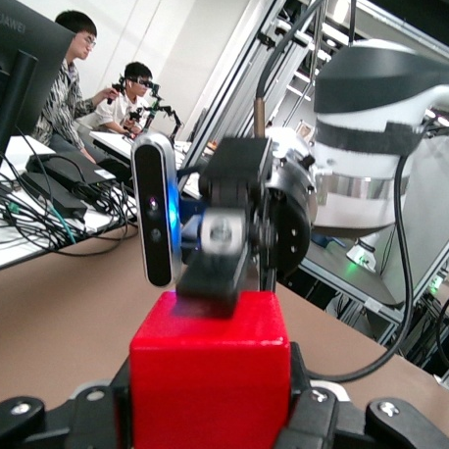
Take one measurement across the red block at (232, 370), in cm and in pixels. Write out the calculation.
Physical size ≈ 4.8 cm
Endpoints: (130, 370), (289, 370)
Apparent size = 289 - 130 = 159 px
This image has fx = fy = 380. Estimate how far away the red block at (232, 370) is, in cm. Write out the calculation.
Depth = focal length · physical size / apparent size = 380 · 4.8 / 159 = 11.5 cm
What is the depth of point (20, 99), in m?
0.837
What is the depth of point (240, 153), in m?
0.181
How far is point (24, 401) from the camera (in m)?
0.111
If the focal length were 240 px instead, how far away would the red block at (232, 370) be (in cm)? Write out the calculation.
Depth = focal length · physical size / apparent size = 240 · 4.8 / 159 = 7.2 cm
